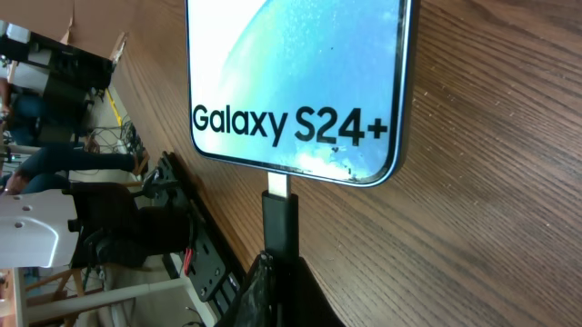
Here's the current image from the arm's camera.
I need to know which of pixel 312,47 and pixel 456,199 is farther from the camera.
Pixel 456,199.

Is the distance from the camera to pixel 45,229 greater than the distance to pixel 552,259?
Yes.

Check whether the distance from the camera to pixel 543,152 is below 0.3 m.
Yes.

